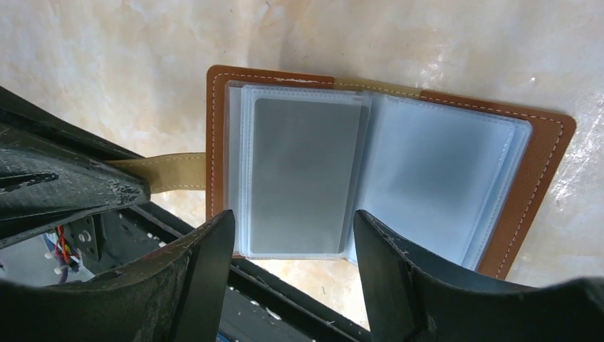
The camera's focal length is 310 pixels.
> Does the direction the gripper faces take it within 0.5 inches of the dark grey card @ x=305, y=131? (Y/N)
N.
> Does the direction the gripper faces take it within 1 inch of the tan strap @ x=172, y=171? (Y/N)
N.
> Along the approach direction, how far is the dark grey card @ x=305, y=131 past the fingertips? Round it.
Close to 1 inch.
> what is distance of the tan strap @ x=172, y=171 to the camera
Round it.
Approximately 6 inches.
